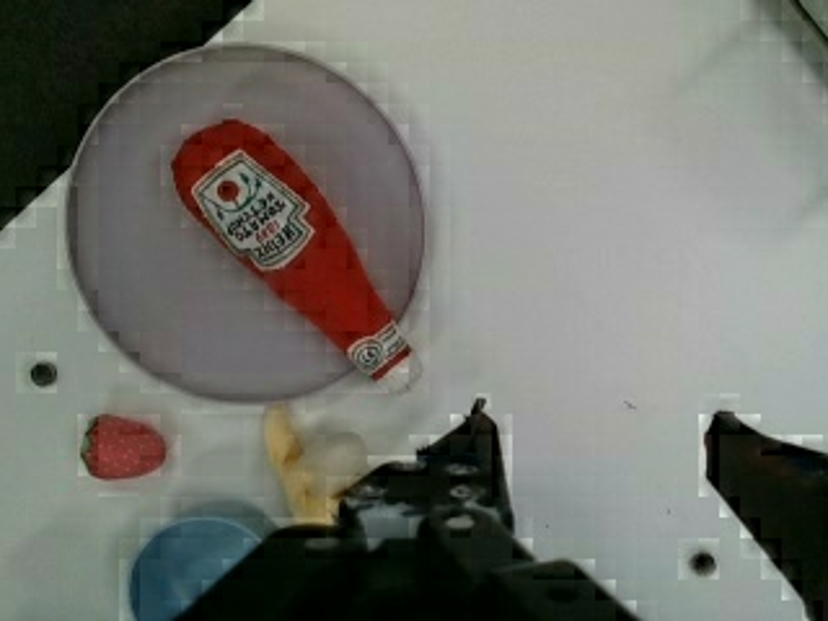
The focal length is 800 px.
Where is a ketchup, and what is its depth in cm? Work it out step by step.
Position in the image: (285, 252)
Edges: (192, 137), (415, 360)
Apparent size = sqrt((415 - 192)^2 + (360 - 137)^2) = 315 px
True size: about 20.7 cm
Depth = focal length * true size / apparent size = 800 * 20.7 / 315 = 52.6 cm
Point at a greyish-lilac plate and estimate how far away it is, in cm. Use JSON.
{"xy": [151, 293], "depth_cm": 54.4}
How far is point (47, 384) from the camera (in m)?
0.551
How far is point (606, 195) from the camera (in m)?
0.560
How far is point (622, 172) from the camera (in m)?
0.559
